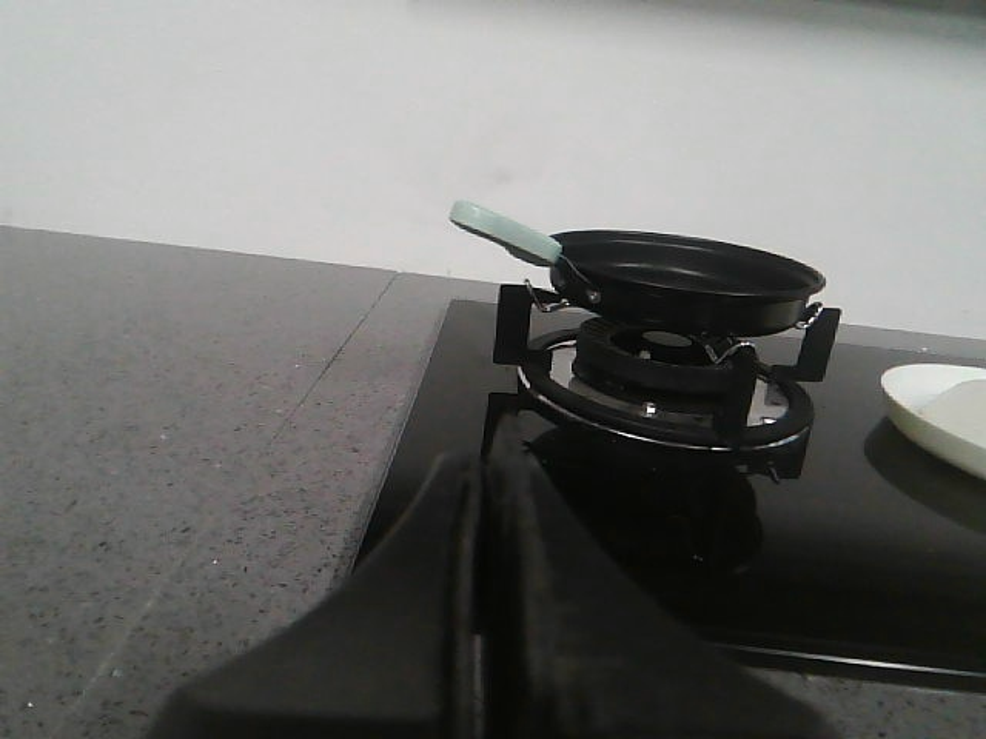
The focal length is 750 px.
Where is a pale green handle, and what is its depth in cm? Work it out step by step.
Position in the image: (507, 231)
Endpoints: (452, 209), (558, 259)
Size in the image = sqrt((558 - 452)**2 + (259 - 209)**2) = 117 px
Physical size ~ 5.9 cm
Depth = focal length * physical size / size in the image = 750 * 5.9 / 117 = 37.8 cm
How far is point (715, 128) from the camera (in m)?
0.684
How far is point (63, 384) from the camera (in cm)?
40.7
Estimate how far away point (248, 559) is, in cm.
27.6
